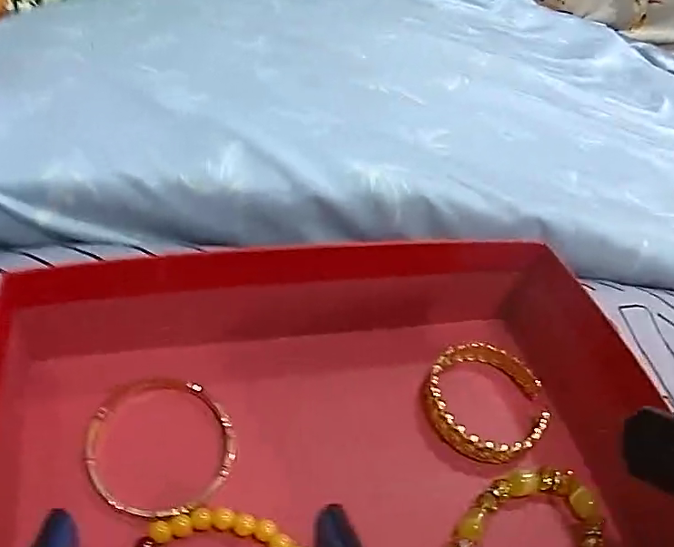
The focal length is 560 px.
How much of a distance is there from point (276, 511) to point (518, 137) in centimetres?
33.2

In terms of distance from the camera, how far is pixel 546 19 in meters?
0.90

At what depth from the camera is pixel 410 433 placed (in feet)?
0.71

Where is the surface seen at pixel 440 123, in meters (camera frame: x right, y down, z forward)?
(0.077, -0.108, 0.390)

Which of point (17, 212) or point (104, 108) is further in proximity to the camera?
point (104, 108)

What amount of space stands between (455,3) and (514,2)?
176 millimetres

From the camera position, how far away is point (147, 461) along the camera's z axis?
0.18m

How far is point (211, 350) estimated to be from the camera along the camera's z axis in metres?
0.23

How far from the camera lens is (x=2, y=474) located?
14.8 cm

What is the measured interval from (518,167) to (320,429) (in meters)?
0.24

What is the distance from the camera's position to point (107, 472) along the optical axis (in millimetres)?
176

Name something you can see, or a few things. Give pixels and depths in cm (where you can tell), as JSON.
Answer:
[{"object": "thin rose-gold bangle", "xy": [157, 447]}, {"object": "red tray", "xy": [591, 327], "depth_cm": 22.8}, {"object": "pale blue pillow", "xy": [328, 101], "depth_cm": 38.3}, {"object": "gold chain cuff", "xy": [484, 411]}]

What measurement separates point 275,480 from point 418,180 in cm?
18.9

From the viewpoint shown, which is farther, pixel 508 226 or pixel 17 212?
pixel 508 226

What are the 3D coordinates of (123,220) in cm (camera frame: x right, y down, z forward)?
(-11.1, -3.0, 28.0)

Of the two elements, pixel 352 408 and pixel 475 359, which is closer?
pixel 352 408

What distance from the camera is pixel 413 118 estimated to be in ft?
1.27

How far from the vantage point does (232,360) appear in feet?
0.75
